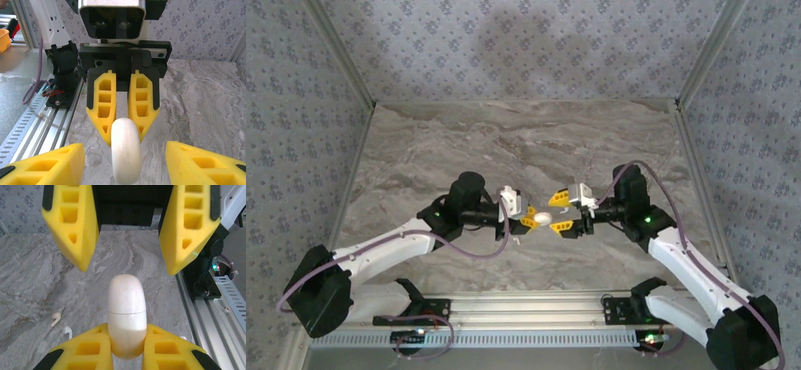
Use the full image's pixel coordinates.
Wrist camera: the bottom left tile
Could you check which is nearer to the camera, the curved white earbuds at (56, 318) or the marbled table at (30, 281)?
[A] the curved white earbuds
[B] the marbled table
A

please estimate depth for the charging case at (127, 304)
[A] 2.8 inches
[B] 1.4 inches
A

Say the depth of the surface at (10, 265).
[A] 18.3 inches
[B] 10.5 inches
A

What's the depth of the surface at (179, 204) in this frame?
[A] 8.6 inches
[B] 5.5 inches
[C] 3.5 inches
C

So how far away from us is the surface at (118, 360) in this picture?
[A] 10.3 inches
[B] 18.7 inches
A

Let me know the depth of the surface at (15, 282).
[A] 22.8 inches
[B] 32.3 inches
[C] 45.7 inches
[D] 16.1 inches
D

